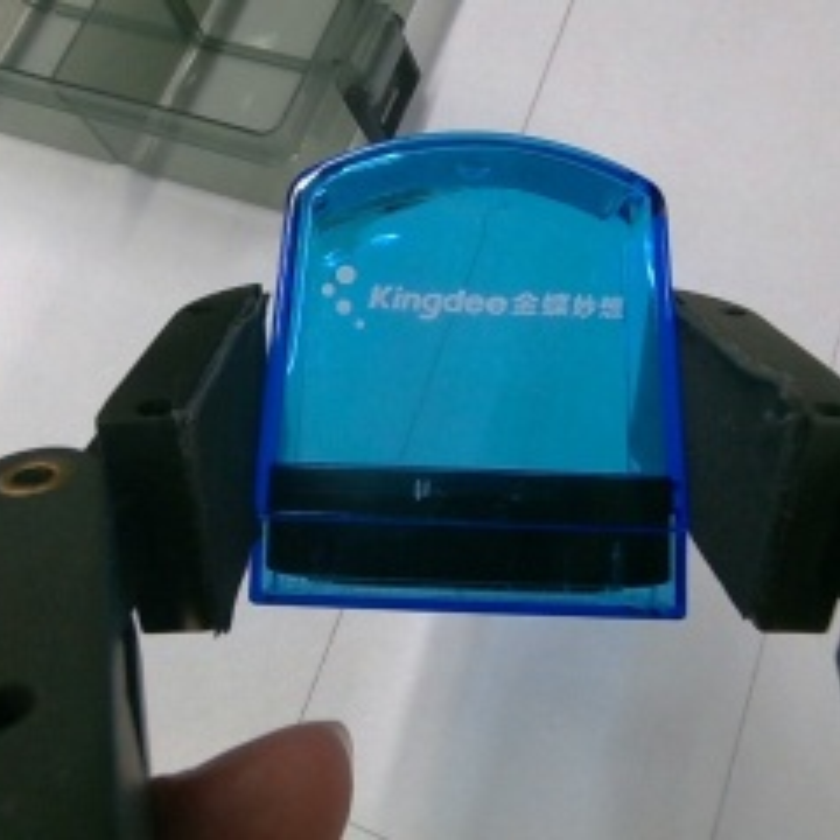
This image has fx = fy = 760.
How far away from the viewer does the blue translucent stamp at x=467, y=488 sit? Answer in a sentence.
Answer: The depth of the blue translucent stamp at x=467, y=488 is 9 cm.
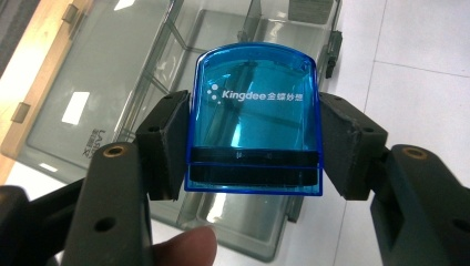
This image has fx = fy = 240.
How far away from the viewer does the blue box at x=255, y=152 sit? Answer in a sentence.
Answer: The depth of the blue box at x=255, y=152 is 9 cm.
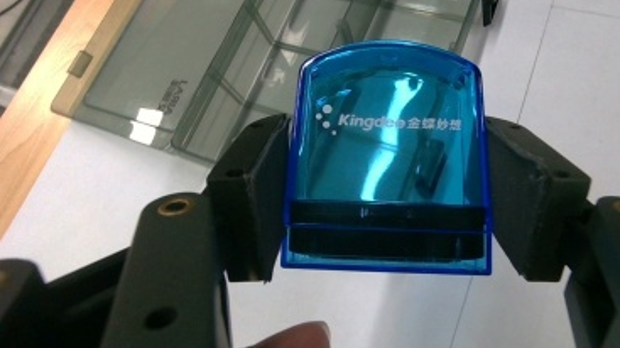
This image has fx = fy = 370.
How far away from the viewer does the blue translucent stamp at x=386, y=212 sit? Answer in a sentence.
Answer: The depth of the blue translucent stamp at x=386, y=212 is 9 cm.
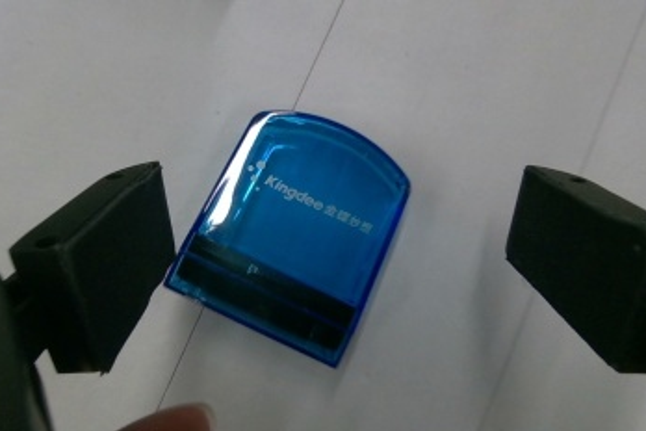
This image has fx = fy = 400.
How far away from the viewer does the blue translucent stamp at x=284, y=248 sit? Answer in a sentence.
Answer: The depth of the blue translucent stamp at x=284, y=248 is 11 cm.
